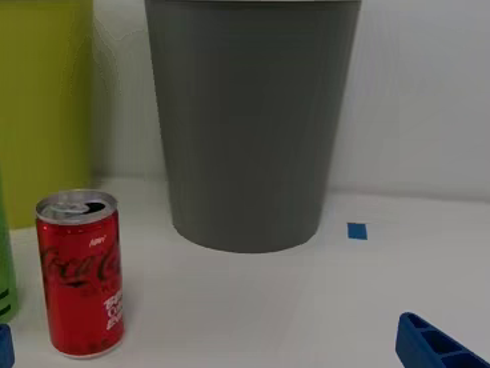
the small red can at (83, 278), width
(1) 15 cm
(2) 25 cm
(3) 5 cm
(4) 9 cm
(3)
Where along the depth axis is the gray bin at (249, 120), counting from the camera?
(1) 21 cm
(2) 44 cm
(2)
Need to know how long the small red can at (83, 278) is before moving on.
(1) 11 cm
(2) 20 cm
(1)
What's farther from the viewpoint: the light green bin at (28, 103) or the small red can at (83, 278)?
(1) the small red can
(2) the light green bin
(2)
